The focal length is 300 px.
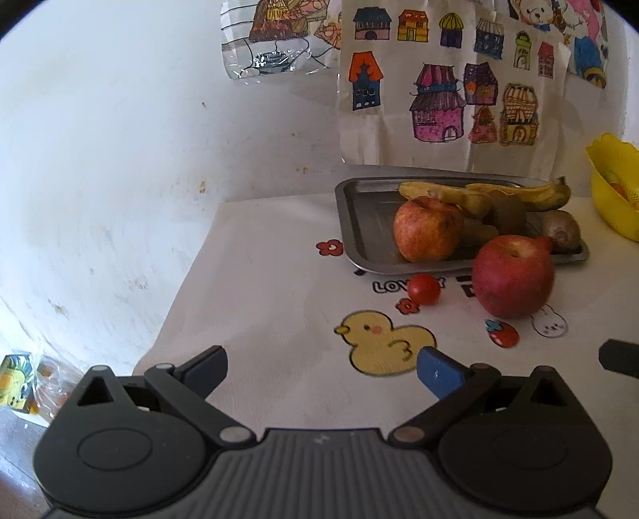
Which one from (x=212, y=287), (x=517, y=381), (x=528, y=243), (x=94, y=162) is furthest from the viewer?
(x=94, y=162)

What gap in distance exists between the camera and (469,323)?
207mm

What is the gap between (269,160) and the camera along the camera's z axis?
38.1 cm

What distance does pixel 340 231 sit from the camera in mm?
295

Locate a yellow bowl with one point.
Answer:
(611, 199)

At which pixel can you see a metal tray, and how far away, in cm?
[351,223], 31.1 cm

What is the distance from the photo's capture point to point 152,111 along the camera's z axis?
318 millimetres

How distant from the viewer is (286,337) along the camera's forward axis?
210mm

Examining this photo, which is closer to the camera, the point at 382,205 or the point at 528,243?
the point at 528,243

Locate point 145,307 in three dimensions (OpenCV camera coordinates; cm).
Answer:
(-37.5, 6.5, 54.0)

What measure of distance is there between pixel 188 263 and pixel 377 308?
375 millimetres

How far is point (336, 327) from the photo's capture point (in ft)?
0.708

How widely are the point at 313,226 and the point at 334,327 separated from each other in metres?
0.153

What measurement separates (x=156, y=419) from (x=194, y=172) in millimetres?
403

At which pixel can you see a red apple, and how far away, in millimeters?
(513, 275), 176 millimeters

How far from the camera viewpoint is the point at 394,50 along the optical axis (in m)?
0.285

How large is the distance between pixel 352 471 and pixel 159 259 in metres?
0.522

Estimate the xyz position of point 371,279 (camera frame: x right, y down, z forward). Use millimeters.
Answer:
(42, 2, 257)

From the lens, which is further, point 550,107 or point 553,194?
point 550,107

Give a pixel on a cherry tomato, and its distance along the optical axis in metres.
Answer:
[423,289], 0.218 metres

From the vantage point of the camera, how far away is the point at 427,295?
0.716 ft
